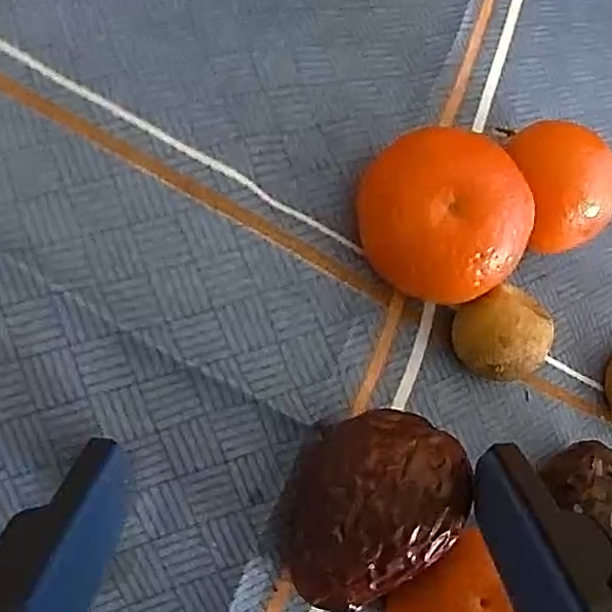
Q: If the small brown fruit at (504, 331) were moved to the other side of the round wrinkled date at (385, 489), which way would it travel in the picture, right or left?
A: left
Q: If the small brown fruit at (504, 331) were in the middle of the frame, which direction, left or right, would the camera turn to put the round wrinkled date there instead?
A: left
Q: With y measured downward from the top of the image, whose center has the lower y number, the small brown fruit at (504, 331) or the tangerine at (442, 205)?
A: the tangerine
